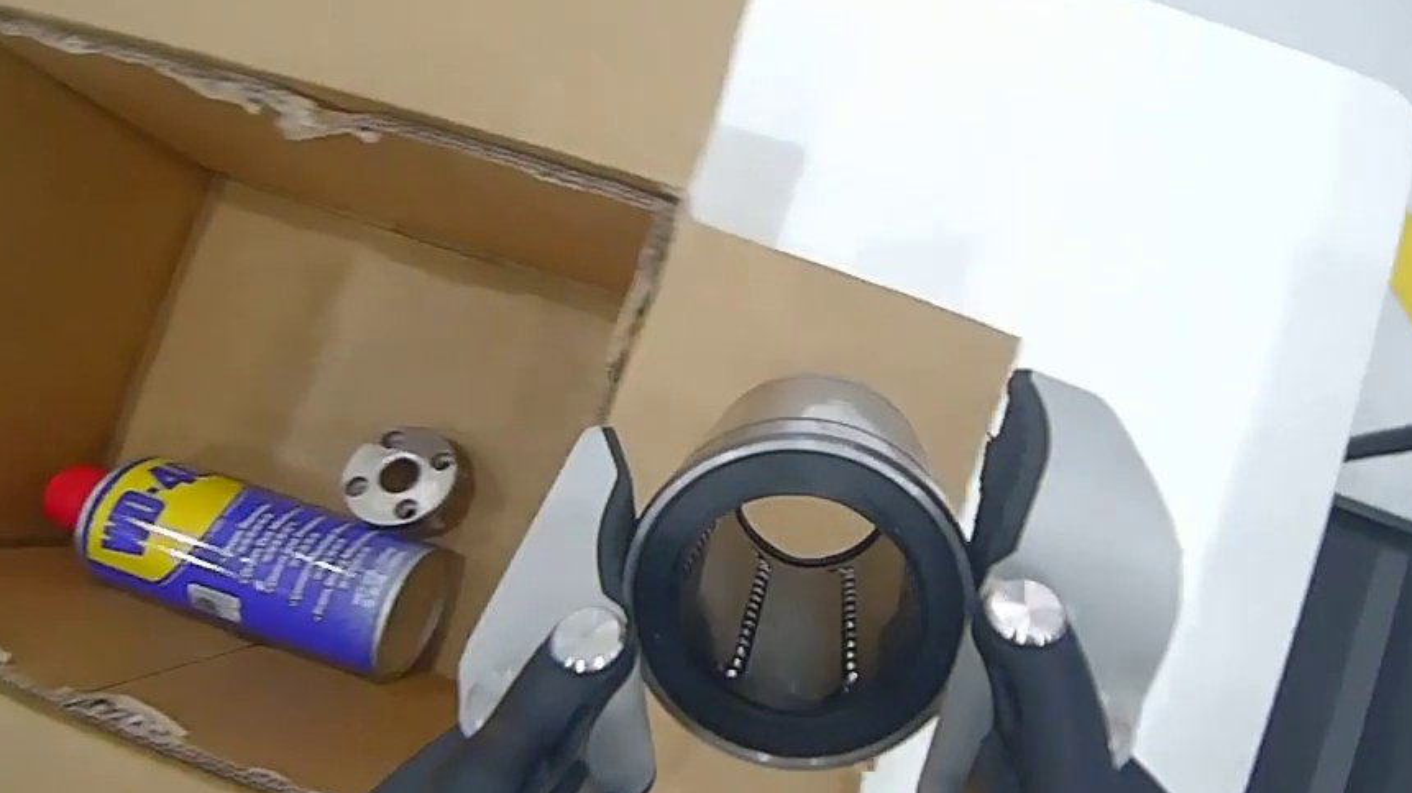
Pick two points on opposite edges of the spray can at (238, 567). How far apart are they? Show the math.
Physical size ≈ 6.2 cm
Edge pixels: (221, 622), (265, 489)
Apparent size = √((265 - 221)² + (622 - 489)²) = 140 px
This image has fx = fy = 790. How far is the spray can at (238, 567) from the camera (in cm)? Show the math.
Distance = focal length · physical size / apparent size = 790 · 6.2 / 140 = 35.0 cm
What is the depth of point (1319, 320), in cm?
42.0
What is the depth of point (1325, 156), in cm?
42.7
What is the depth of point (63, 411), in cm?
38.0
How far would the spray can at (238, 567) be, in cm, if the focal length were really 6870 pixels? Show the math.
Distance = focal length · physical size / apparent size = 6870 · 6.2 / 140 = 304.2 cm
